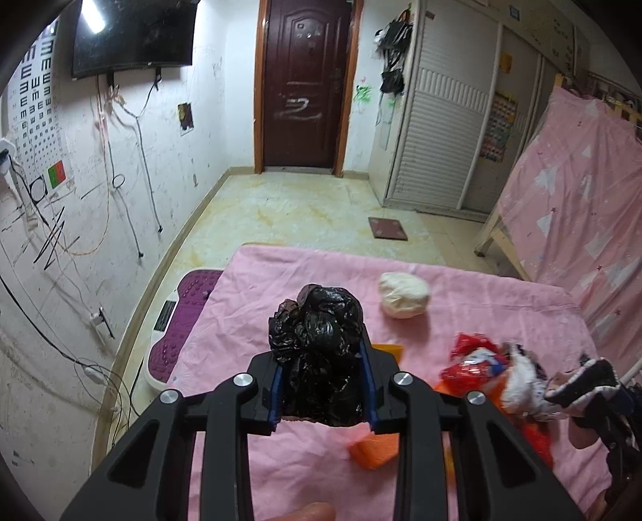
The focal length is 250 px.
depth at the black bag at (319,353): 0.09 m
camera proximity point (152,246) vs point (257,162): point (152,246)
estimated depth of point (249,188): 2.09 m
point (358,109) z distance from camera: 1.93 m
point (485,206) depth: 2.04 m
dist point (519,182) to the black bag at (319,353): 1.81 m
point (519,182) distance from viewpoint: 1.17 m
line length point (249,188) to point (358,109): 1.28 m
